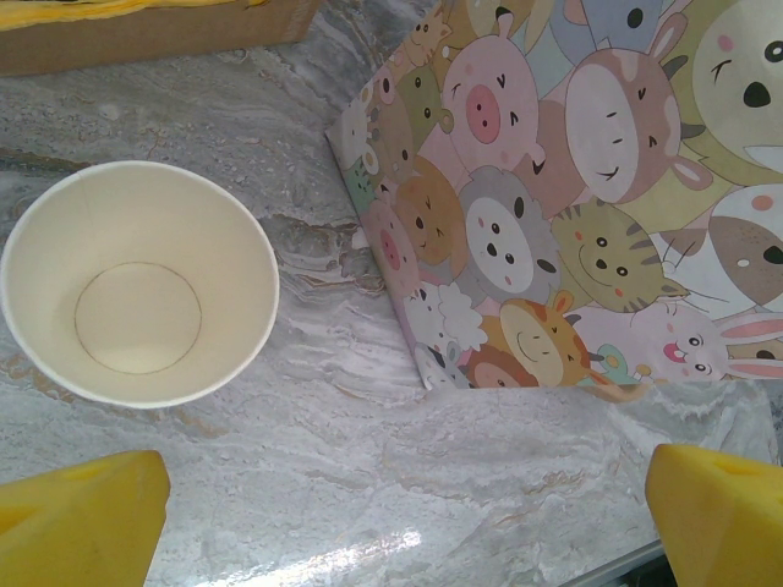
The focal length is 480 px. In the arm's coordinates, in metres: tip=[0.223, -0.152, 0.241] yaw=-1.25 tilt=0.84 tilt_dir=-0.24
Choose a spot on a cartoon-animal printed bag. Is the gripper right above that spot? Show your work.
Cartoon-animal printed bag: at (560, 165)
Spot straight below the gripper: (207, 429)
Error right in the picture ≈ 0.093 m
Error up in the picture ≈ 0.107 m
Picture right, in the arm's axes = (cos(yaw), sin(yaw)) = (cos(-1.25), sin(-1.25)) = (0.315, -0.949)
Picture up, in the arm's axes = (-sin(yaw), cos(yaw)) = (0.949, 0.315)
Move = error right × picture right + error up × picture up = 0.093 × (0.315, -0.949) + 0.107 × (0.949, 0.315) = (0.131, -0.055) m
Goal = tip + move = (0.223, -0.152) + (0.131, -0.055) = (0.354, -0.207) m
Length of the move = √(0.131² + (-0.055)²) = 0.142 m
Lined up (within 0.02 m)? 0.142 ≥ 0.02, so no
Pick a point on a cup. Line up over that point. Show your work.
Cup: at (140, 280)
Spot straight below the gripper: (207, 429)
Error right in the picture ≈ -0.046 m
Error up in the picture ≈ 0.080 m
Picture right, in the arm's axes = (cos(yaw), sin(yaw)) = (cos(-1.25), sin(-1.25)) = (0.315, -0.949)
Picture up, in the arm's axes = (-sin(yaw), cos(yaw)) = (0.949, 0.315)
Move = error right × picture right + error up × picture up = -0.046 × (0.315, -0.949) + 0.080 × (0.949, 0.315) = (0.061, 0.069) m
Goal = tip + move = (0.223, -0.152) + (0.061, 0.069) = (0.284, -0.083) m
Length of the move = √(0.061² + 0.069²) = 0.092 m
Lined up before moving (within 0.02 m)? 0.092 ≥ 0.02, so no
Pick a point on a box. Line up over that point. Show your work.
Box: at (151, 33)
Spot straight below the gripper: (207, 429)
Error right in the picture ≈ -0.058 m
Error up in the picture ≈ 0.222 m
Picture right, in the arm's axes = (cos(yaw), sin(yaw)) = (cos(-1.25), sin(-1.25)) = (0.315, -0.949)
Picture up, in the arm's axes = (-sin(yaw), cos(yaw)) = (0.949, 0.315)
Move = error right × picture right + error up × picture up = -0.058 × (0.315, -0.949) + 0.222 × (0.949, 0.315) = (0.192, 0.125) m
Goal = tip + move = (0.223, -0.152) + (0.192, 0.125) = (0.415, -0.027) m
Length of the move = √(0.192² + 0.125²) = 0.229 m
Lined up before moving (within 0.02 m)? 0.229 ≥ 0.02, so no
